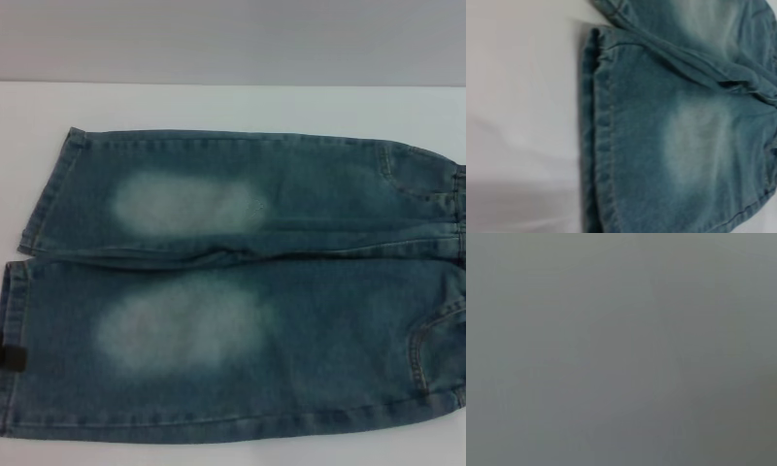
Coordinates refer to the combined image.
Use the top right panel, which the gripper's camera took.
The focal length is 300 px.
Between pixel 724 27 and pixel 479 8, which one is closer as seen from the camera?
pixel 479 8

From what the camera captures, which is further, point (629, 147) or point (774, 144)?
point (774, 144)

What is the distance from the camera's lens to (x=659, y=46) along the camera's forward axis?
24.2 centimetres

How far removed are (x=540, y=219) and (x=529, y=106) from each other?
0.213 feet

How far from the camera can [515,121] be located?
16.2cm

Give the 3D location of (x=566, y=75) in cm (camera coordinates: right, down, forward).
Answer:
(-3.5, -2.6, 18.9)

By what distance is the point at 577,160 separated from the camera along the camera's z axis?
7.64 inches

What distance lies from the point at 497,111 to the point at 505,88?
13 mm

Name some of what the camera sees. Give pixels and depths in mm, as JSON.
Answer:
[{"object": "stitched hem", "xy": [593, 146], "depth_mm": 204}]

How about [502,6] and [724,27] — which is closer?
[502,6]

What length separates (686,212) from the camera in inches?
11.56

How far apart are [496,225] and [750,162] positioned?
378 mm

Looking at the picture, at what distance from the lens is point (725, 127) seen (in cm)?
36.9

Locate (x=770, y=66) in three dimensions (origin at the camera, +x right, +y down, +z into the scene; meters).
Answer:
(0.259, -0.087, 0.525)

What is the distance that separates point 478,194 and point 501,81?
0.058 metres

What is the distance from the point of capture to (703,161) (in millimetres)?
326

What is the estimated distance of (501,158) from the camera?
15.5 centimetres

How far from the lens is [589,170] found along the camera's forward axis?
0.202 meters
